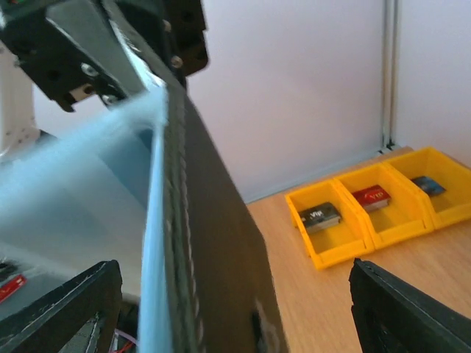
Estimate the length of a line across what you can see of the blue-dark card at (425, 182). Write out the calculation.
Actual size ≈ 6.3 cm
Endpoints: (418, 176), (439, 194)
Size in the image = √((439 - 418)² + (194 - 176)²) = 28 px
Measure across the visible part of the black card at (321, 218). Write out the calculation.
Actual size ≈ 5.5 cm
Endpoints: (316, 206), (325, 228)
Size in the image = √((325 - 316)² + (228 - 206)²) = 24 px
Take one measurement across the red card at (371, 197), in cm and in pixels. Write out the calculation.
Actual size ≈ 5.7 cm
Endpoints: (368, 187), (375, 210)
Size in the image = √((375 - 368)² + (210 - 187)²) = 24 px
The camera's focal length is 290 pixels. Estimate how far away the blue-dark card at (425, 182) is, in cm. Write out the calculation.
Depth = focal length · actual size / size in the image = 290 · 6.3 / 28 = 65.2 cm
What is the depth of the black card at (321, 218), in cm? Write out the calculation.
Depth = focal length · actual size / size in the image = 290 · 5.5 / 24 = 66.5 cm
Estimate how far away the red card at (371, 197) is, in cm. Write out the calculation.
Depth = focal length · actual size / size in the image = 290 · 5.7 / 24 = 68.9 cm
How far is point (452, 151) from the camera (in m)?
0.66
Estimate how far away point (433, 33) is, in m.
0.60
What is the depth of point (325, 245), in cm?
61.8
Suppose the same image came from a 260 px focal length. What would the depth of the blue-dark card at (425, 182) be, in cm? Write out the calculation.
Depth = focal length · actual size / size in the image = 260 · 6.3 / 28 = 58.5 cm
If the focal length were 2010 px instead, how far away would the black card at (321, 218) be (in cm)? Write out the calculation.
Depth = focal length · actual size / size in the image = 2010 · 5.5 / 24 = 460.6 cm
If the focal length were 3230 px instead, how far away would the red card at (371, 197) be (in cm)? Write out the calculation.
Depth = focal length · actual size / size in the image = 3230 · 5.7 / 24 = 767.1 cm
